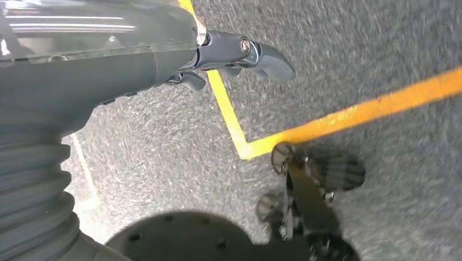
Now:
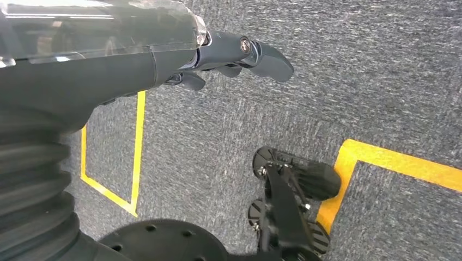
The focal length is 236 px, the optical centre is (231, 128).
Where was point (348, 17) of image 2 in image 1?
out of view
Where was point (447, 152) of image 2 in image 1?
out of view
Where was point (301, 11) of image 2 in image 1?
out of view
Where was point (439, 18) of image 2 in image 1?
out of view
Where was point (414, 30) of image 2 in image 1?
out of view
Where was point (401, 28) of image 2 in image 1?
out of view
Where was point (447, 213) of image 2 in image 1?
out of view
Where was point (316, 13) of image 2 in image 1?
out of view
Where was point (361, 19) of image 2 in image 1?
out of view
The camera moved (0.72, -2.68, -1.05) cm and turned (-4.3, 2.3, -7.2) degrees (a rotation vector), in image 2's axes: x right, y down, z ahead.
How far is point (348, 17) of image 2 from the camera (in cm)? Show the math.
Same point in image 1: out of view, so can't triangulate
Depth by eye ~ 32.0 cm
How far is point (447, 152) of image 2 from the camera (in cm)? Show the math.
Same point in image 1: out of view, so can't triangulate
Depth by eye ~ 28.2 cm
